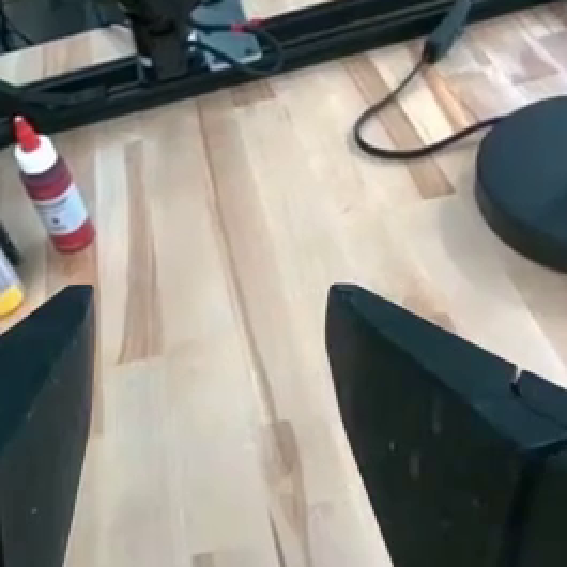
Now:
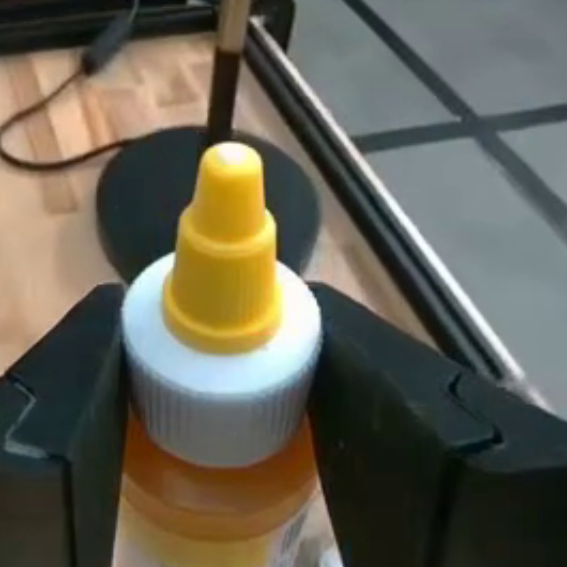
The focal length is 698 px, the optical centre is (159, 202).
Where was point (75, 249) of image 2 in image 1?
[460, 226]
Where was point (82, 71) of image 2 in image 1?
[425, 60]
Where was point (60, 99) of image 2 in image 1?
[409, 89]
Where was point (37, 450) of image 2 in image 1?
on the gripper
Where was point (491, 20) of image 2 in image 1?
out of view
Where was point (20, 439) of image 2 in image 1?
on the gripper
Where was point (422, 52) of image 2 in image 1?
out of view
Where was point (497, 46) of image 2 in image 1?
out of view
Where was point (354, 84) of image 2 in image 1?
out of view
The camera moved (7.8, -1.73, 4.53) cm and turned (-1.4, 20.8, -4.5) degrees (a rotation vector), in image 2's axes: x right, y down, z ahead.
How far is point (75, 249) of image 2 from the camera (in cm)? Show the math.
Same point in image 1: (460, 226)
Lens distortion: small
Corrected for the turn = (460, 226) rotated by (1.4, -20.8, 4.5) degrees = (188, 220)
Disparity in x = 188 - 75 = 113 px
Pixels from centre = 188 - 159 = 29 px
Depth = (focal length × move right - pixels from centre × move ahead) / disparity = (698 × 7.8 - 29 × 4.53) / 113 = (5444.4 - 131.37) / 113 = 5313.03 / 113 = 47.0 cm
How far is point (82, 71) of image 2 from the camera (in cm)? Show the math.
Same point in image 1: (425, 60)
Lens distortion: small
Corrected for the turn = (425, 60) rotated by (1.4, -20.8, 4.5) degrees = (171, 63)
Disparity in x = 171 - 82 = 89 px
Pixels from centre = 171 - 159 = 12 px
Depth = (focal length × move right - pixels from centre × move ahead) / disparity = (698 × 7.8 - 12 × 4.53) / 89 = (5444.4 - 54.36) / 89 = 5390.04 / 89 = 60.6 cm
